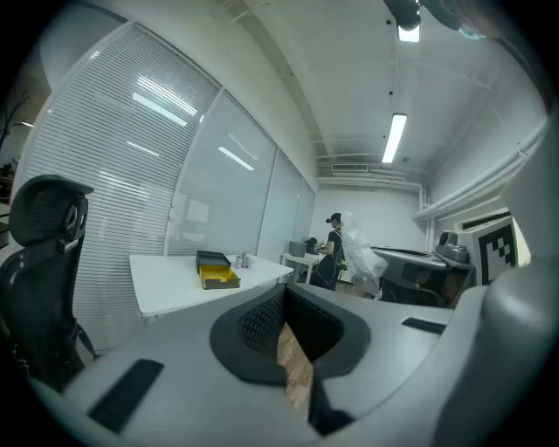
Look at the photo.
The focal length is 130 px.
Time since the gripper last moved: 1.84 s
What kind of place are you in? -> You are in a white indoor room like a lab or office, with blind-covered glass panels along one side and ceiling strip lights.
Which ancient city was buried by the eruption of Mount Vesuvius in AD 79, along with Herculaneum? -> Pompeii
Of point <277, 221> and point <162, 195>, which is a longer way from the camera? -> Point <277, 221>.
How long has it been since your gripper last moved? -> 1.84 s
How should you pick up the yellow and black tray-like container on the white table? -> Grip it firmly by one edge and keep it level so anything inside doesn't spill.
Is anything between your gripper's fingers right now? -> A flat, brown, wood-like piece shows in the gap between the dark fingers, but it isn't clear whether they are gripping it.
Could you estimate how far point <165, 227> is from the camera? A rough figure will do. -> 0.7 m.
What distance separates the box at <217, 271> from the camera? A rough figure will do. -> 0.8 m.
